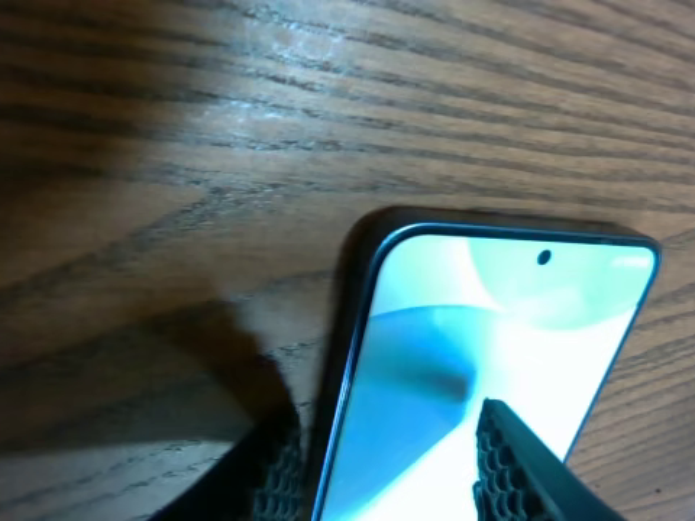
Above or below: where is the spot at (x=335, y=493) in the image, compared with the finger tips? below
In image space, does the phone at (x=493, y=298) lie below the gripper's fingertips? no
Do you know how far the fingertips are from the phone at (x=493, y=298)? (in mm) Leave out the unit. 37
